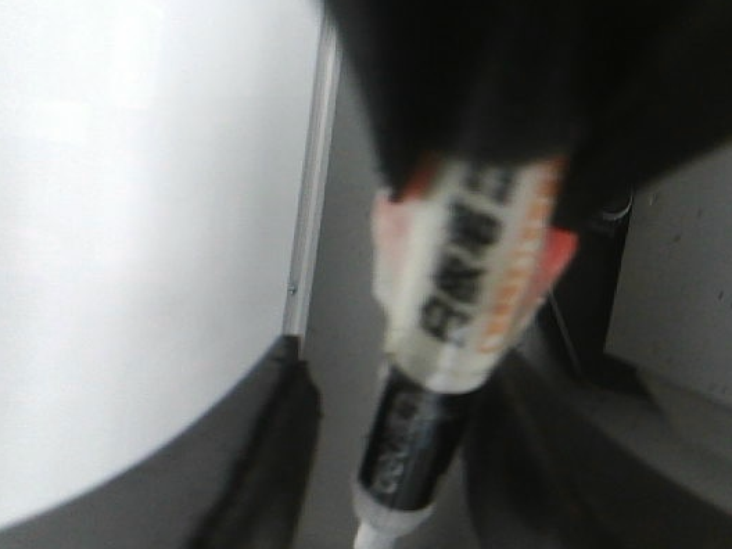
1. How far away does the surface at (545, 171) sit from the point where this was shot? A rough figure will do.
0.07 metres
2. Does the surface at (409, 524) fall at a range of less than 0.25 metres from the camera?
yep
3. Report the depth value at the surface at (661, 71). A rough figure will do.
0.05 metres
4. Which of these is closer to the viewer: the surface at (639, 183) or the surface at (42, 456)?
the surface at (639, 183)
5. What is the depth value of the surface at (279, 501)? A rough figure will do.
0.09 metres
6. How far off is the surface at (559, 441) from whoever took this picture? A rough figure will do.
0.09 metres
